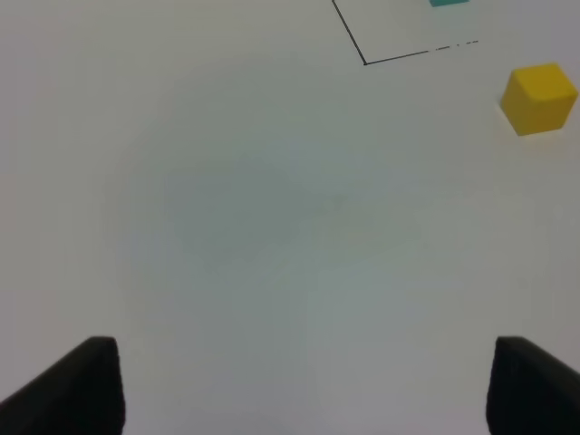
Input: remaining fingertip advance to the yellow cube?
Output: In the pointing direction, the distance still to close between the jaws and the yellow cube is 13 inches.
Input: how much left or right till im lined up with the yellow cube
Output: Centering the tool tip on the yellow cube calls for a sideways translation of 8 inches right.
